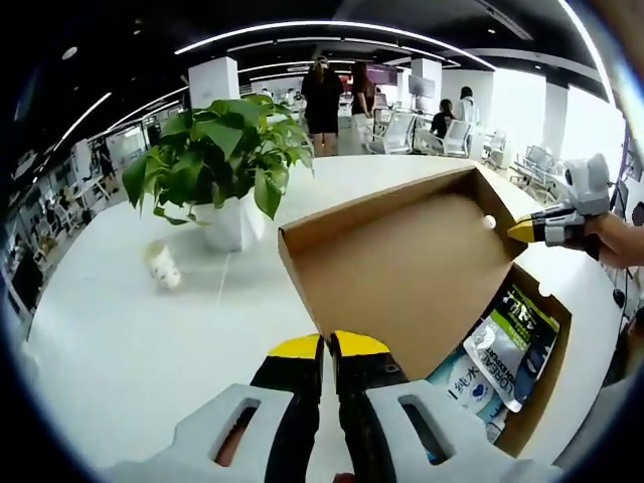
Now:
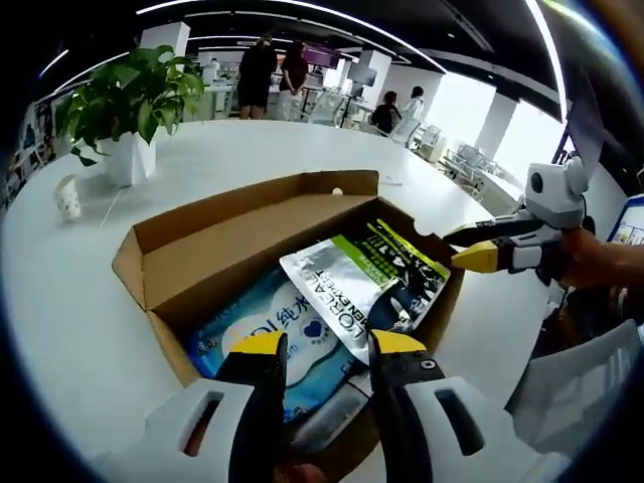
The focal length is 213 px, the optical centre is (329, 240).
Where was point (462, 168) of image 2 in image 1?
[534, 173]
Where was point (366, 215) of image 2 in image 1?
[507, 284]
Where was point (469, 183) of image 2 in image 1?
[542, 188]
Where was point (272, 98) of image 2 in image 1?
[342, 122]
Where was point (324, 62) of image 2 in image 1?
[383, 80]
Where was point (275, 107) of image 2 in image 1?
[349, 131]
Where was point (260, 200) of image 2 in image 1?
hidden
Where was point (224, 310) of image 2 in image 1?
hidden
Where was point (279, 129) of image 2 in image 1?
[375, 165]
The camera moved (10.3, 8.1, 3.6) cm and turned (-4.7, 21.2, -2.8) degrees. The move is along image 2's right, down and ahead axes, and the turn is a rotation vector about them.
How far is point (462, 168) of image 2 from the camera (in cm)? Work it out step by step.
Match in image 1: (534, 173)
Lens distortion: too large to triangulate
Estimated depth ≈ 338.7 cm
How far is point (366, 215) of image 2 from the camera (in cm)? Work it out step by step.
Match in image 1: (507, 284)
Lens distortion: too large to triangulate
Estimated depth ≈ 27.7 cm
